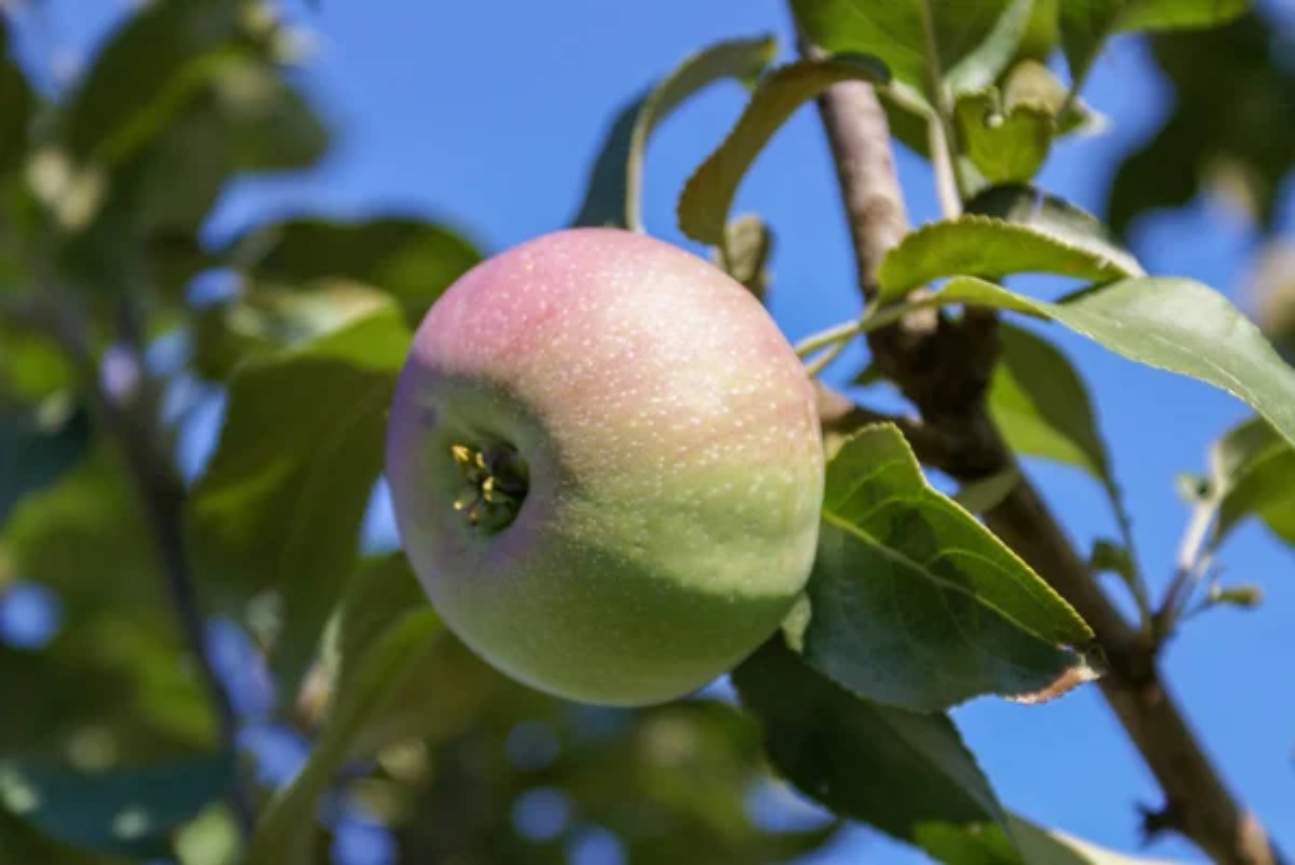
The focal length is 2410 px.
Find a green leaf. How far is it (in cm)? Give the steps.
Pixel: (296, 479)
Opposite edges: (279, 678), (361, 316)
Size in the image = √((361 - 279)² + (678 - 316)²) = 371 px
True size ≈ 7.3 cm
Distance from the camera = focal length × true size / size in the image = 2410 × 7.3 / 371 = 47.4 cm
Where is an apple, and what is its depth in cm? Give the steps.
Pixel: (607, 467)
Opposite edges: (542, 238), (668, 699)
Size in the image = √((668 - 542)² + (699 - 238)²) = 478 px
True size ≈ 6.7 cm
Distance from the camera = focal length × true size / size in the image = 2410 × 6.7 / 478 = 33.8 cm
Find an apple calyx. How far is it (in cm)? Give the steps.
Pixel: (491, 486)
Opposite edges: (486, 449), (497, 531)
Size in the image = √((497 - 486)² + (531 - 449)²) = 83 px
True size ≈ 1.2 cm
Distance from the camera = focal length × true size / size in the image = 2410 × 1.2 / 83 = 34.8 cm
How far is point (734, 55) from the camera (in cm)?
40.9
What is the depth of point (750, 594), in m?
0.336
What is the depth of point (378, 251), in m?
0.588
